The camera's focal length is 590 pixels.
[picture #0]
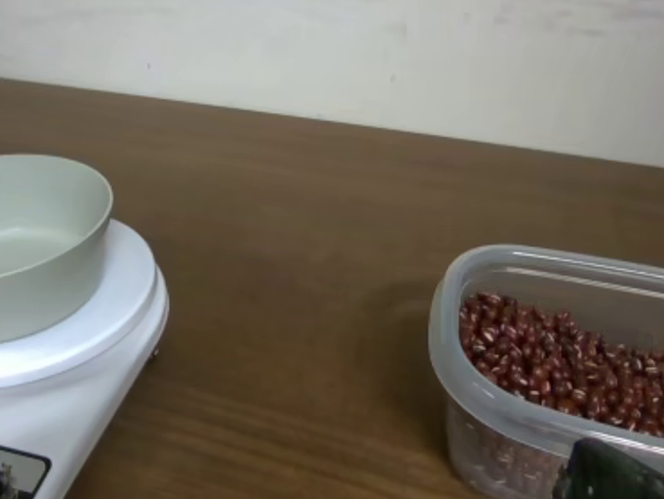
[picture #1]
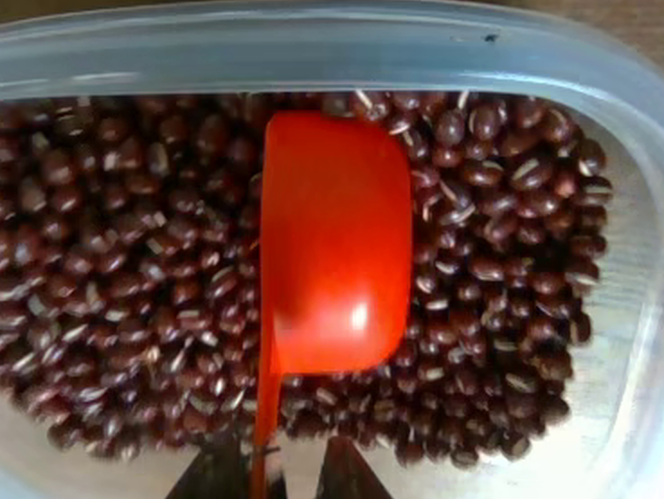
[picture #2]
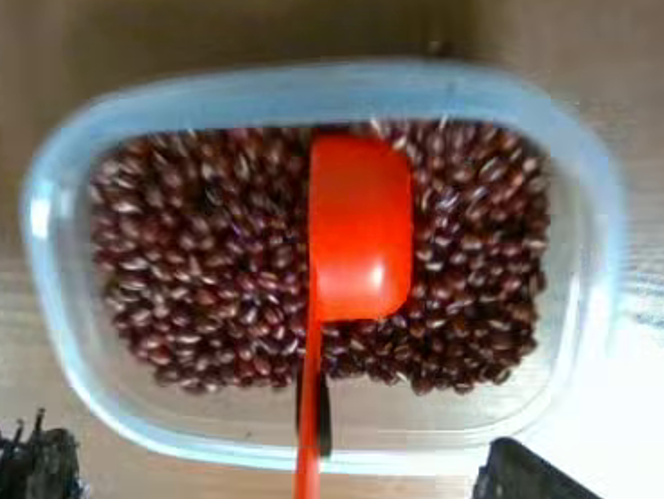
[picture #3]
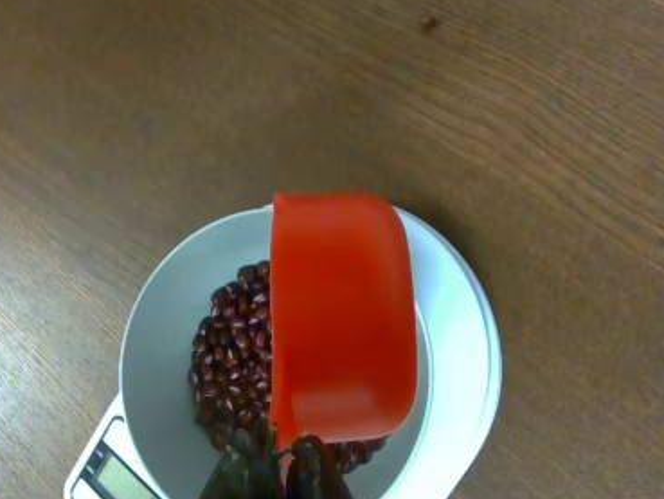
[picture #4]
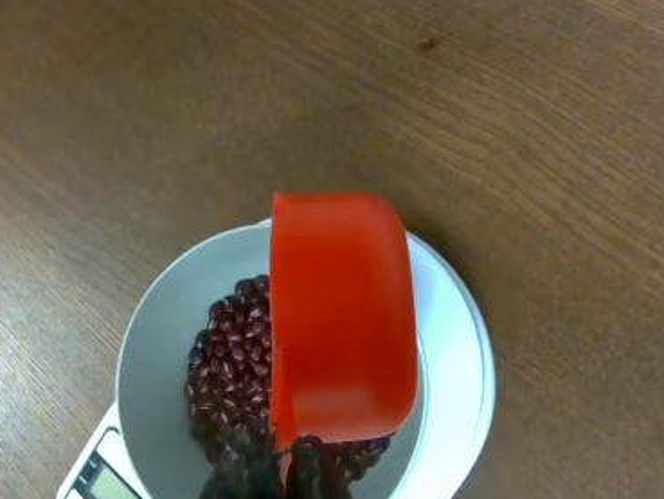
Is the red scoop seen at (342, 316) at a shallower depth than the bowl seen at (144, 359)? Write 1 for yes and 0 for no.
1
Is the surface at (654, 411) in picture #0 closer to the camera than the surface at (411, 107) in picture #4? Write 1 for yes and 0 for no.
1
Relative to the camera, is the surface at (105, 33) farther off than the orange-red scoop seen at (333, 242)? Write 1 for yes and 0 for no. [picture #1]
0
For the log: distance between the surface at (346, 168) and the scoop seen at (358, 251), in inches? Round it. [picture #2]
1 inch.
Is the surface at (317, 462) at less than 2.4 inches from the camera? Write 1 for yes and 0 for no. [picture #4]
0
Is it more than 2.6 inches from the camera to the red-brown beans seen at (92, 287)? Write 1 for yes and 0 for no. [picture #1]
1
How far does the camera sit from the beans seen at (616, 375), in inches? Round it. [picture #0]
11 inches.
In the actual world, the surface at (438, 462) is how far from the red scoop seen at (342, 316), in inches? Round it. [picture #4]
6 inches.
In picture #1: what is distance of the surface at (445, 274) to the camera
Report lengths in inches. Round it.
5 inches.
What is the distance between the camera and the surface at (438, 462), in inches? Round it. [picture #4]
9 inches.
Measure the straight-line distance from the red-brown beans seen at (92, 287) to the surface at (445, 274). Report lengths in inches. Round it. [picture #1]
3 inches.
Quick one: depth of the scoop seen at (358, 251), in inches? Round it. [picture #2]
6 inches.
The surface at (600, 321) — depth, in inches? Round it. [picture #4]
11 inches.
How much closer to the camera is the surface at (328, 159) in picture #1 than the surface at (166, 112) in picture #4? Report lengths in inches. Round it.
9 inches.
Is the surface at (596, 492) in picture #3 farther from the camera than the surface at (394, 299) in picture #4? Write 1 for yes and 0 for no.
1
